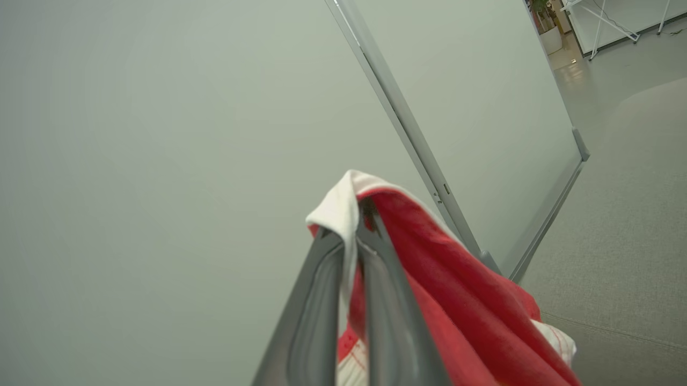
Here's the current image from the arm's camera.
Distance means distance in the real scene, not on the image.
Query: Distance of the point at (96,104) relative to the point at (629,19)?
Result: ~174.7 inches.
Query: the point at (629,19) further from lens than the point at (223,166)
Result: Yes.
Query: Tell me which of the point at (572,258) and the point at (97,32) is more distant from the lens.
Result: The point at (572,258).
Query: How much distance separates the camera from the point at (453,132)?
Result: ~31.7 inches.
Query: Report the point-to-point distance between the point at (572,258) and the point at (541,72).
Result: ~39.0 inches.
